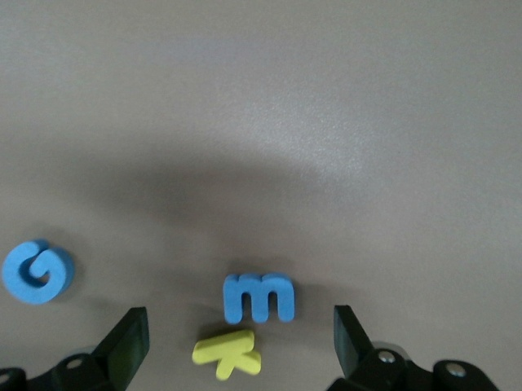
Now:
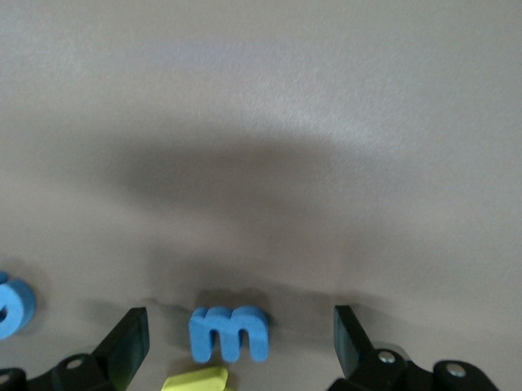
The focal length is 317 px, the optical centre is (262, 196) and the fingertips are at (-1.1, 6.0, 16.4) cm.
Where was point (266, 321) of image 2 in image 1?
[293, 285]
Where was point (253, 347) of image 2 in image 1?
[281, 308]
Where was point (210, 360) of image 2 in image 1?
[242, 321]
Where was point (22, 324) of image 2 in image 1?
[62, 289]
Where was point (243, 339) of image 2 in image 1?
[272, 301]
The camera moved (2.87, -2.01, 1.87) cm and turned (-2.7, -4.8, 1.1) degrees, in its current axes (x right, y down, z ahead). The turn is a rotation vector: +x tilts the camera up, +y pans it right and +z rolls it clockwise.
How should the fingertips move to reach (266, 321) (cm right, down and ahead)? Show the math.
In image 1: (293, 285)
Lens distortion: small
With the camera's turn undone = (293, 285) rotated by (2.7, 4.8, -1.1) degrees = (321, 269)
Shift in x = 321 − 266 = 55 px
Pixels from centre = 321 − 262 = 59 px
Depth = (focal length × move right − pixels from centre × move ahead) / shift = (317 × 2.87 − 59 × 1.87) / 55 = (909.79 − 110.33) / 55 = 799.46 / 55 = 14.5 cm
Right of the camera = (x − centre x) × depth / focal length = (266 − 262) × 14.5 / 317 = 0.2 cm
Down from the camera = (y − centre y) × depth / focal length = (321 − 196) × 14.5 / 317 = 5.7 cm
Offset = (right, down, depth) − fingertips = (0.2, 5.7, 14.5) − (-1.1, 6.0, 16.4) = (1.3, -0.3, -1.9) cm
Is that point where the fingertips would close? yes
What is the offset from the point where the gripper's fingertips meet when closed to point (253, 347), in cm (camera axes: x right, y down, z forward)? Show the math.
In image 1: (281, 308)
Lens distortion: small
With the camera's turn undone = (281, 308) rotated by (2.7, 4.8, -1.1) degrees = (309, 292)
Shift in x = 309 − 253 = 56 px
Pixels from centre = 309 − 262 = 47 px
Depth = (focal length × move right − pixels from centre × move ahead) / shift = (317 × 2.87 − 47 × 1.87) / 56 = (909.79 − 87.89) / 56 = 821.9 / 56 = 14.7 cm
Right of the camera = (x − centre x) × depth / focal length = (253 − 262) × 14.7 / 317 = -0.4 cm
Down from the camera = (y − centre y) × depth / focal length = (347 − 196) × 14.7 / 317 = 7.0 cm
Offset = (right, down, depth) − fingertips = (-0.4, 7.0, 14.7) − (-1.1, 6.0, 16.4) = (0.7, 1.0, -1.7) cm
Is that point where the fingertips would close? yes
